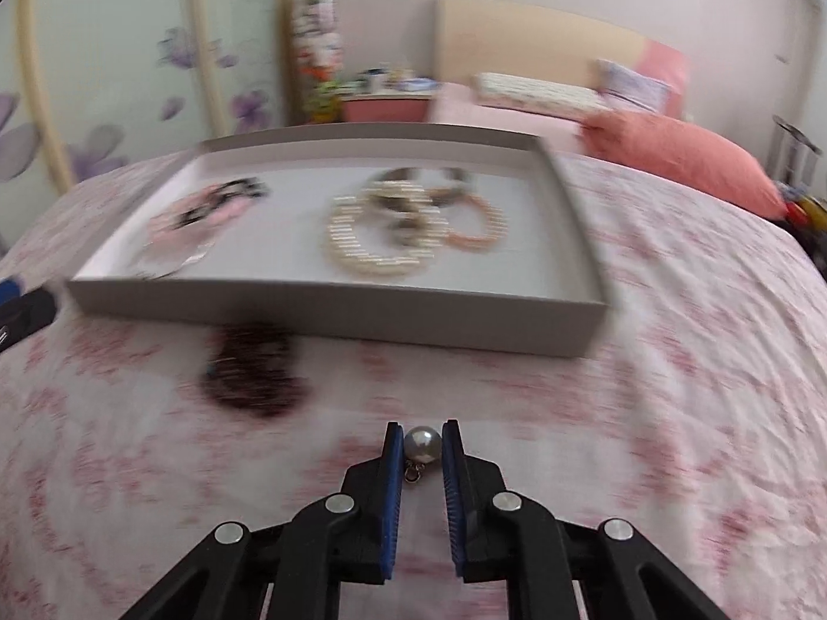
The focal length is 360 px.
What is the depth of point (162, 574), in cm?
8.7
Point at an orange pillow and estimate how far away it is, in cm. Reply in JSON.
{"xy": [664, 146], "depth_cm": 76.4}
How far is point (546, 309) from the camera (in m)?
0.129
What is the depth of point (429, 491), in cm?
11.7
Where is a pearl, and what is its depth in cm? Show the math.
Pixel: (422, 441)
Endpoints: (422, 425), (422, 464)
Span in the image = 464 - 425 = 39 px
True span ≈ 1.3 cm
Depth = focal length * true span / span in the image = 360 * 1.3 / 39 = 12.0 cm
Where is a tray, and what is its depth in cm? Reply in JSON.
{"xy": [307, 289], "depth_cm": 13.3}
